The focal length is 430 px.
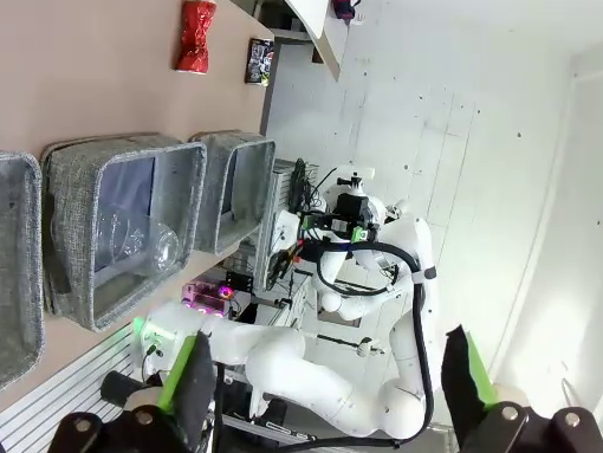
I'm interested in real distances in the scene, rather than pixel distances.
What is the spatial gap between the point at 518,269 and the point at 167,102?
3.494m

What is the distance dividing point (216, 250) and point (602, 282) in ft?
8.016

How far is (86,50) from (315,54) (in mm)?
3065

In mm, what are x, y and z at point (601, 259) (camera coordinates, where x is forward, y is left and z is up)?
(2234, -1879, -205)

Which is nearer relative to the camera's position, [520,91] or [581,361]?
[581,361]

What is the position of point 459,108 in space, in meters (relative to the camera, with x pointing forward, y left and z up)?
(3.232, -1.274, 0.957)

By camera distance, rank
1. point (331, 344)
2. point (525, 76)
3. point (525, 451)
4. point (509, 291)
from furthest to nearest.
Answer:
point (331, 344) → point (509, 291) → point (525, 76) → point (525, 451)

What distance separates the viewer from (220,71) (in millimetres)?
821

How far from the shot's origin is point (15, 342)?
0.381 m

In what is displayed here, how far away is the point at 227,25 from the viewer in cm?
78.7

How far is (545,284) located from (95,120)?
11.100 feet

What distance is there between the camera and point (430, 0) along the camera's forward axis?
275.5 cm

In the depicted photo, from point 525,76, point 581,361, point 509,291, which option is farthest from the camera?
point 509,291

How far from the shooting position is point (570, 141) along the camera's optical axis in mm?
2882

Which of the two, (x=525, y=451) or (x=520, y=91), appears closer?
(x=525, y=451)

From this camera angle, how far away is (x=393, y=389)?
0.914m

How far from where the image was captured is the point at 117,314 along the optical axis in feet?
1.727

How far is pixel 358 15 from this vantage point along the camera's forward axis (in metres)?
2.913

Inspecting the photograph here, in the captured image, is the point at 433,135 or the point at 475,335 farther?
the point at 475,335

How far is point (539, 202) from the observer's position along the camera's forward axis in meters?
3.224

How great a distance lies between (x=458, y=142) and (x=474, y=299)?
138.1cm

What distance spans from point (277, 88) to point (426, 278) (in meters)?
2.981

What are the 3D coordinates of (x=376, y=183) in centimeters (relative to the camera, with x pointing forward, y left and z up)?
(353.5, -62.5, 35.5)
